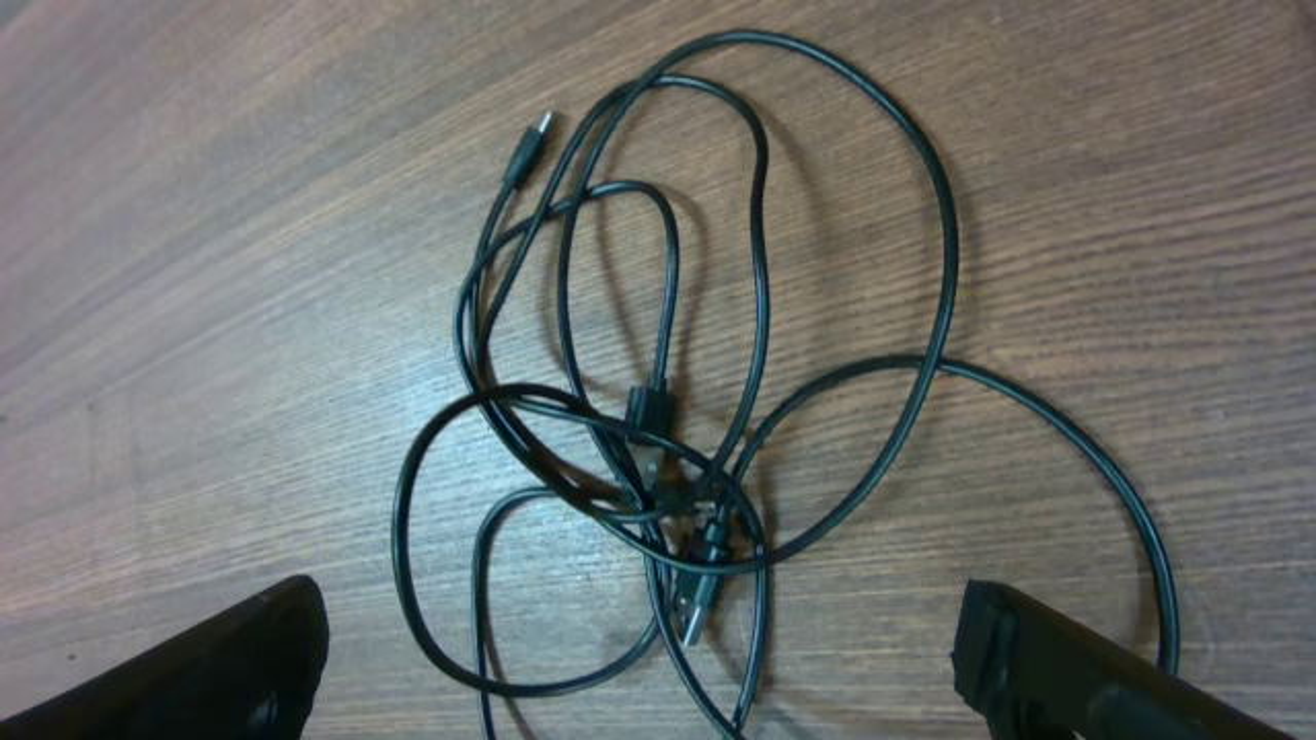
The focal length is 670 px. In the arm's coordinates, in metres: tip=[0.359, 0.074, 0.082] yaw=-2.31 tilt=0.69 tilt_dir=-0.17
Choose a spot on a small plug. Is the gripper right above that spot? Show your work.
Small plug: at (527, 153)
Spot straight below the gripper: (788, 545)
Offset right in the image ≈ -0.087 m
Offset up in the image ≈ 0.125 m
Image right, in the arm's axes = (cos(yaw), sin(yaw)) = (cos(-2.31), sin(-2.31)) = (-0.674, -0.739)
Image up, in the arm's axes = (-sin(yaw), cos(yaw)) = (0.739, -0.674)
Move = offset right * image right + offset up * image up = -0.087 * (-0.674, -0.739) + 0.125 * (0.739, -0.674) = (0.151, -0.020) m
Target = tip + move = (0.359, 0.074) + (0.151, -0.020) = (0.510, 0.054) m
Length of the move = sqrt(0.151^2 + (-0.020)^2) = 0.152 m
Lined up (within 0.02 m)? 0.152 >= 0.02, so no
